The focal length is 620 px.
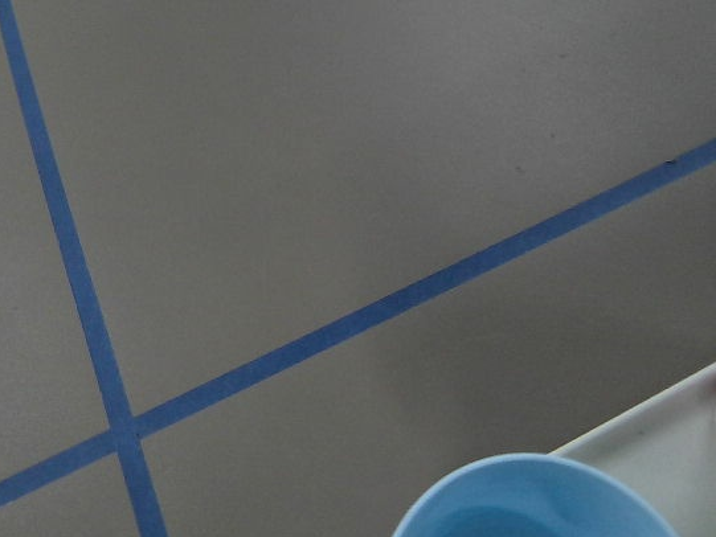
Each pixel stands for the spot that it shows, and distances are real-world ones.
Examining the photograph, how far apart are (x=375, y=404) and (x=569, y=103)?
0.559ft

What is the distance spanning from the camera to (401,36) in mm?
323

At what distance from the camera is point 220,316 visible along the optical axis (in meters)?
0.270

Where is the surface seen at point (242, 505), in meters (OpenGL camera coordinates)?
(-0.044, -0.092, -0.237)

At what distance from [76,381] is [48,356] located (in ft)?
0.062

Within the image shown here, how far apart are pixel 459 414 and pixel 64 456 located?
0.162 meters

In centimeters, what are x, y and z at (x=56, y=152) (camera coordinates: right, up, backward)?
(-15.5, 6.0, -31.7)

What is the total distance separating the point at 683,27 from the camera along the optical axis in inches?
12.06

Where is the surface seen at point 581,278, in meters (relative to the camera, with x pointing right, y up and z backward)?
(0.094, -0.004, -0.260)

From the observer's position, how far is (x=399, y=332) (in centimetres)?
25.9

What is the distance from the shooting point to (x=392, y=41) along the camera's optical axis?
0.322 meters

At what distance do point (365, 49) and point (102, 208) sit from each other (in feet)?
0.512

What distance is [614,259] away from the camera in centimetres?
26.1

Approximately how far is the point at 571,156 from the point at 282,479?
190 millimetres

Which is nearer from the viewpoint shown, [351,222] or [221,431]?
[221,431]

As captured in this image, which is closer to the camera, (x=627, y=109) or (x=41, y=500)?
(x=41, y=500)

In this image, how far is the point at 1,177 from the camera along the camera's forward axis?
0.313 m

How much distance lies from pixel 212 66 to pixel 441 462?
23.2 centimetres

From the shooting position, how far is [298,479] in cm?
23.9

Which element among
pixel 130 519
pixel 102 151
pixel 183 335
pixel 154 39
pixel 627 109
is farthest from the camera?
pixel 154 39

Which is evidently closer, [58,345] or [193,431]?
[193,431]

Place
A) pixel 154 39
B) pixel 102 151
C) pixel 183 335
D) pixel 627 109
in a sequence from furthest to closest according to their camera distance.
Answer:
pixel 154 39 → pixel 102 151 → pixel 627 109 → pixel 183 335

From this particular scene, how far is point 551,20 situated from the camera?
31.7 centimetres
